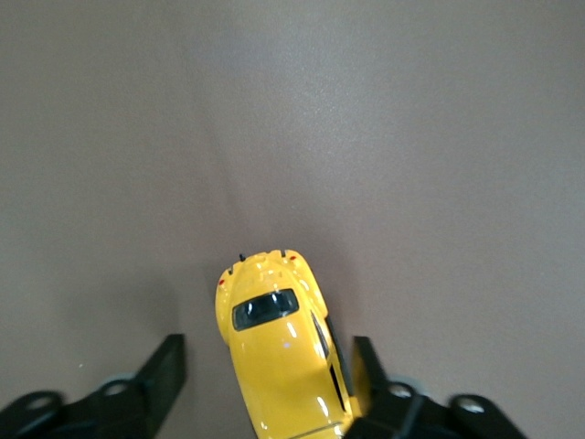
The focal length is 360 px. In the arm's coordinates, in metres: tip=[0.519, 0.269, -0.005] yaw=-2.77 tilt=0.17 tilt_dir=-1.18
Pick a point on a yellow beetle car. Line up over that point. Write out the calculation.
Yellow beetle car: at (271, 308)
Spot straight below the gripper: (271, 349)
Offset right in the image ≈ 0.002 m
Offset up in the image ≈ 0.025 m
Image right, in the arm's axes = (cos(yaw), sin(yaw)) = (cos(-2.77), sin(-2.77)) = (-0.932, -0.363)
Image up, in the arm's axes = (-sin(yaw), cos(yaw)) = (0.363, -0.932)
Move = offset right * image right + offset up * image up = 0.002 * (-0.932, -0.363) + 0.025 * (0.363, -0.932) = (0.007, -0.024) m
Target = tip + move = (0.519, 0.269) + (0.007, -0.024) = (0.526, 0.245) m
Length of the move = sqrt(0.007^2 + (-0.024)^2) = 0.025 m
Lined up already (within 0.02 m)? 0.025 >= 0.02, so no
